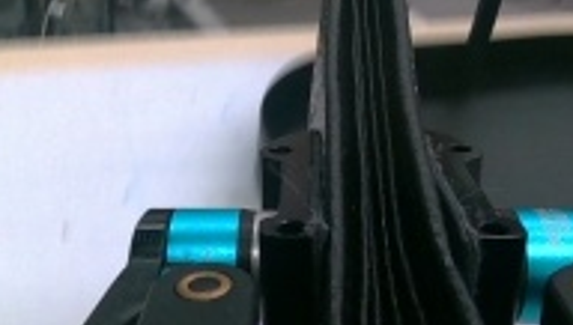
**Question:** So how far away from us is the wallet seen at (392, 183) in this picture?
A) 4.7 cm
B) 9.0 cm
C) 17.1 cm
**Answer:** B

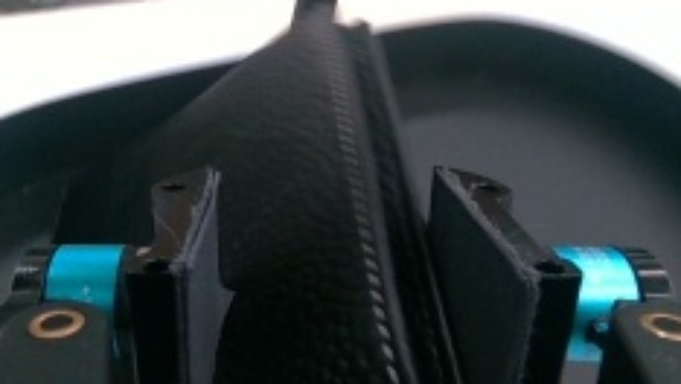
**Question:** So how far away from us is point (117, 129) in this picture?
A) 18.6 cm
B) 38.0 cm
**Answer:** A

